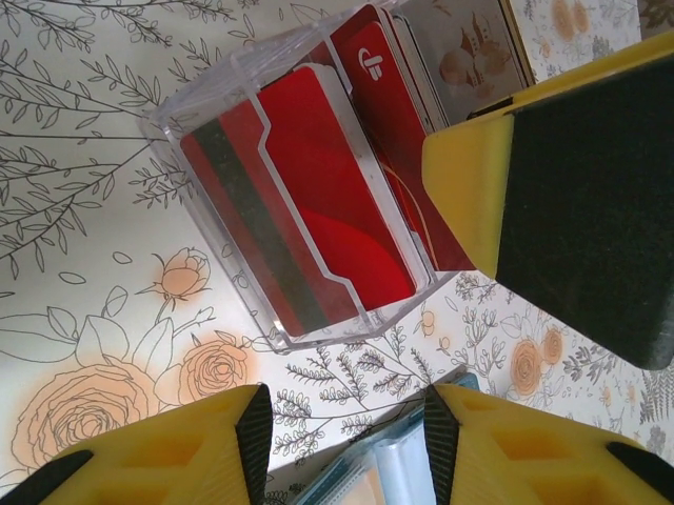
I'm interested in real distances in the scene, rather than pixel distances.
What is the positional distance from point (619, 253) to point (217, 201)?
12.6 cm

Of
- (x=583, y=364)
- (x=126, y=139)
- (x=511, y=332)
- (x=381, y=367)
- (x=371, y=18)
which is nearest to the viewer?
(x=371, y=18)

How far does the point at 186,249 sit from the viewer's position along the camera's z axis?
0.498 feet

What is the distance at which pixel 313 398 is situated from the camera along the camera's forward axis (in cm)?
18.0

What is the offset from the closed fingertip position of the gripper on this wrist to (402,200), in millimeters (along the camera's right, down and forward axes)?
(20, -53, 51)

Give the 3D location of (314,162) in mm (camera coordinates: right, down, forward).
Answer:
(-9, -30, 134)

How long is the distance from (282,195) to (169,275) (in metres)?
0.051

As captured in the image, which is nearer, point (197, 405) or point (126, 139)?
point (197, 405)

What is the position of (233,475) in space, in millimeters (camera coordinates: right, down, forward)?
(-17, 35, 65)

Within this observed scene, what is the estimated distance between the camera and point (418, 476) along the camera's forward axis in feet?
0.680

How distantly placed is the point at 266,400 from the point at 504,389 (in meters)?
0.225

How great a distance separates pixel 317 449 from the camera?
17.9 cm

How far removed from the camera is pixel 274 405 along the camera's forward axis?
0.552ft

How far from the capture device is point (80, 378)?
129mm

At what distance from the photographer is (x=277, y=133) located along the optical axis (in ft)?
0.434

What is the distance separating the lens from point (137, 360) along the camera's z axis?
0.139 meters

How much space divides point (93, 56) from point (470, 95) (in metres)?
0.134

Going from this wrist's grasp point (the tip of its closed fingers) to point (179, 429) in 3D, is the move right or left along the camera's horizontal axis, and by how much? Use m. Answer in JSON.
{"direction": "left", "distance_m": 0.029}

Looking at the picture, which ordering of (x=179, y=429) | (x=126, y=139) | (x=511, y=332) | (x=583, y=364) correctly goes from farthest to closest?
1. (x=583, y=364)
2. (x=511, y=332)
3. (x=126, y=139)
4. (x=179, y=429)

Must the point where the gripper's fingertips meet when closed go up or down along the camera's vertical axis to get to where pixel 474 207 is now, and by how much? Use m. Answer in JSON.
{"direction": "up", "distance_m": 0.044}

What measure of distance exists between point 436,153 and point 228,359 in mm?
110

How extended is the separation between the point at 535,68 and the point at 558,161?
0.306 m

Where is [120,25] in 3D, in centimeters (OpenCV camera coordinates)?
(-7.8, -8.0, 14.3)

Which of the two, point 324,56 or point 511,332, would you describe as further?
point 511,332

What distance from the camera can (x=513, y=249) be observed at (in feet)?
0.279

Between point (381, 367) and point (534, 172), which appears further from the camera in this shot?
point (381, 367)

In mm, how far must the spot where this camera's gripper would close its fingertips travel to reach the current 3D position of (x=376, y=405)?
116
